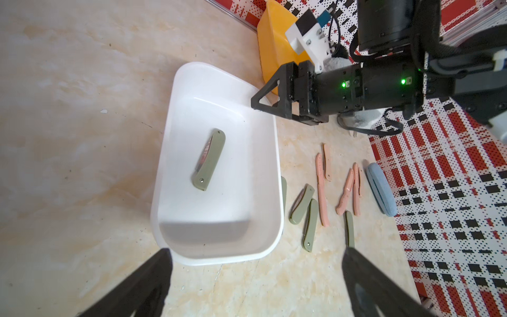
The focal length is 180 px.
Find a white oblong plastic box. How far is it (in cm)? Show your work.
Position in the image: (222, 225)
Endpoints: (209, 263), (239, 79)
Span in the image = √((239 − 209)² + (263 − 79)²) = 186 px
Physical span ≈ 24.9 cm
Depth = focal length × physical span ÷ span in the image = 180 × 24.9 ÷ 186 = 24.1 cm
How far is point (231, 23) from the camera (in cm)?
43.3
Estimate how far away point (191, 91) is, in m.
0.291
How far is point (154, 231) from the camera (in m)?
0.164
